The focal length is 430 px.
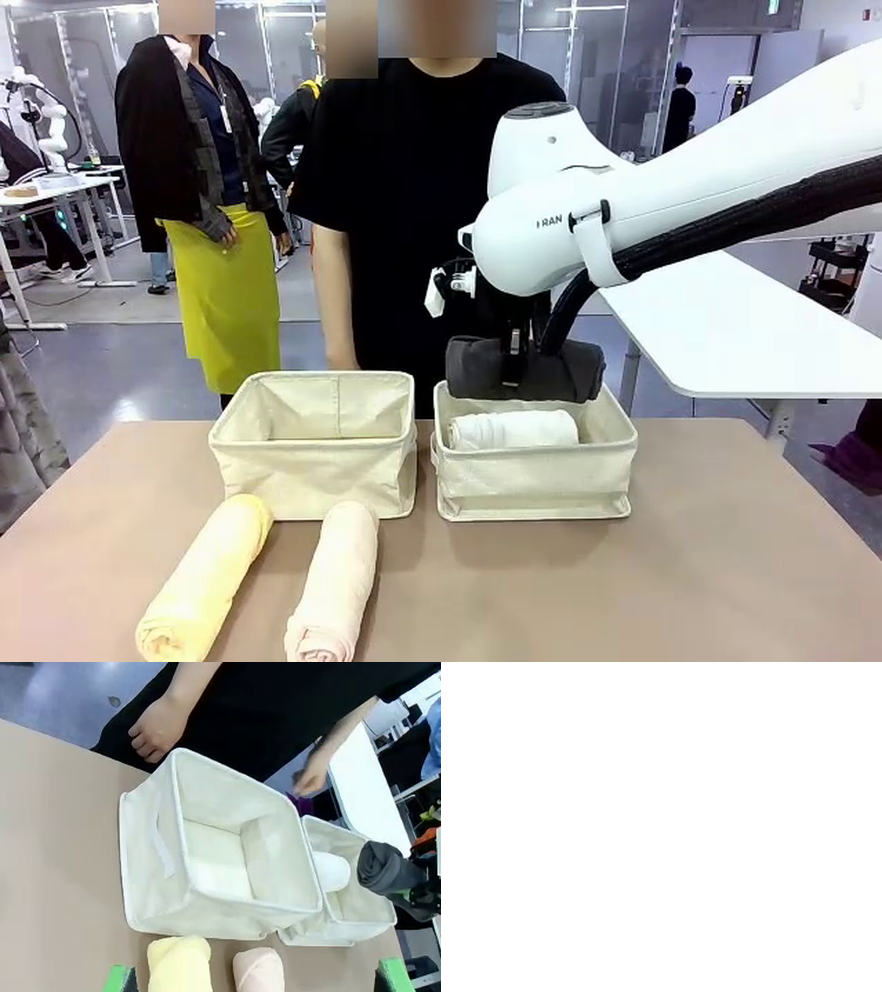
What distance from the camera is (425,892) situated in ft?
2.158

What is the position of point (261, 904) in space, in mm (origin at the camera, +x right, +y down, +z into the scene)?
(53, 100, 542)

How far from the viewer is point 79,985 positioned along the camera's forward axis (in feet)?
1.490

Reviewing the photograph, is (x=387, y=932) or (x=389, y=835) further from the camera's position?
(x=389, y=835)

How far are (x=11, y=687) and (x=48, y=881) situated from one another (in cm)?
147.7

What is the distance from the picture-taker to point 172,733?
685 mm

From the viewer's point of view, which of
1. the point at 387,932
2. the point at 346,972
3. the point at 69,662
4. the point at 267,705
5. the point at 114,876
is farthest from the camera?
the point at 69,662

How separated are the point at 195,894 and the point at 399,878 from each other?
1.188 feet

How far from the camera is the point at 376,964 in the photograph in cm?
98.1

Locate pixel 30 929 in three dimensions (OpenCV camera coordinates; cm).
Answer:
(-21.8, 11.3, 44.7)

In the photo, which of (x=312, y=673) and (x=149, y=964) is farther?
(x=312, y=673)

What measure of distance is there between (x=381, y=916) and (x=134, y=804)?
601mm

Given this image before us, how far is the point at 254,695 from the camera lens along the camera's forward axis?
721mm

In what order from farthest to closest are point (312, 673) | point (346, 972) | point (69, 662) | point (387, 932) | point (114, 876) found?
point (69, 662) → point (387, 932) → point (346, 972) → point (312, 673) → point (114, 876)

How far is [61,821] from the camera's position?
1.792 feet

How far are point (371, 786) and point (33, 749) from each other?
1361 millimetres

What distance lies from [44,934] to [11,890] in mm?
64

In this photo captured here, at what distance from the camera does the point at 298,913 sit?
0.614m

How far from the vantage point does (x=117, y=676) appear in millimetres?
2144

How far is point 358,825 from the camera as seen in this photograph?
1307 mm

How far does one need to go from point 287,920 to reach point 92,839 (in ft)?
1.043

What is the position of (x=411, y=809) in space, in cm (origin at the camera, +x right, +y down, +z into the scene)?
(225.7, -23.3, 473.2)

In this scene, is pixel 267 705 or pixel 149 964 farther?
pixel 267 705
